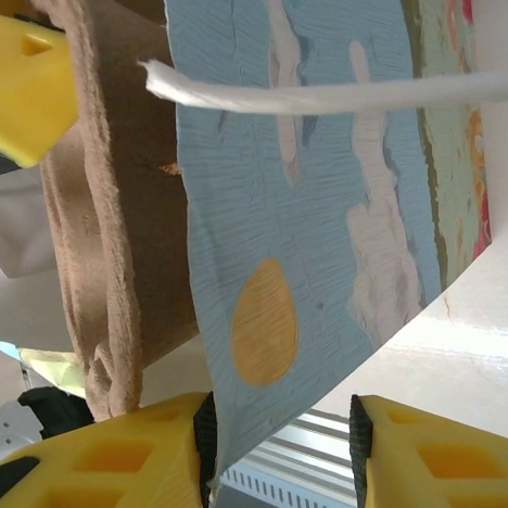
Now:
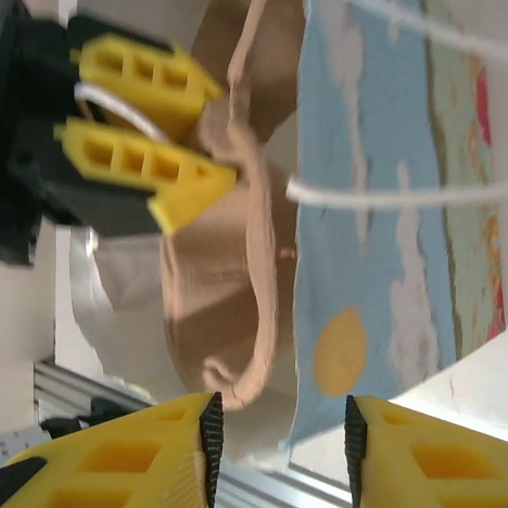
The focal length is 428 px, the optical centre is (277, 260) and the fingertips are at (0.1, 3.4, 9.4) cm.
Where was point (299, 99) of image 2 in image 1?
out of view
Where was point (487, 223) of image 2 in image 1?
[470, 120]
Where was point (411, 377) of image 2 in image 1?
[391, 323]
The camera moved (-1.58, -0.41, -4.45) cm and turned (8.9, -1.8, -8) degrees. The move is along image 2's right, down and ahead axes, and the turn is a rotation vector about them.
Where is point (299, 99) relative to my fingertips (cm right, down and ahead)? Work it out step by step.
In image 1: out of view, so can't triangulate
Depth ≈ 12.0 cm
Right of the camera = (x − centre x) × depth / focal length = (299 − 277) × 12.0 / 428 = 0.6 cm
Down from the camera = (y − centre y) × depth / focal length = (99 − 260) × 12.0 / 428 = -4.5 cm
Offset = (right, down, depth) − fingertips = (0.6, -4.5, 12.0) − (0.1, 3.4, 9.4) = (0.5, -7.9, 2.6) cm
Would the fingertips close on that exact spot? no
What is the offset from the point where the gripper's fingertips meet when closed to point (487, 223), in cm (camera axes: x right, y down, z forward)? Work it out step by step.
In image 1: (470, 120)
Lens distortion: small
Without the rotation = (470, 120) rotated by (-8.9, 1.8, 8) degrees = (493, 217)
Parallax in x = 493 − 487 = 6 px, too small to triangulate
Depth ≈ 30.2 cm
Right of the camera = (x − centre x) × depth / focal length = (487 − 277) × 30.2 / 428 = 14.8 cm
Down from the camera = (y − centre y) × depth / focal length = (223 − 260) × 30.2 / 428 = -2.6 cm
Offset = (right, down, depth) − fingertips = (14.8, -2.6, 30.2) − (0.1, 3.4, 9.4) = (14.7, -6.0, 20.8) cm
Would the fingertips close on that exact spot? no
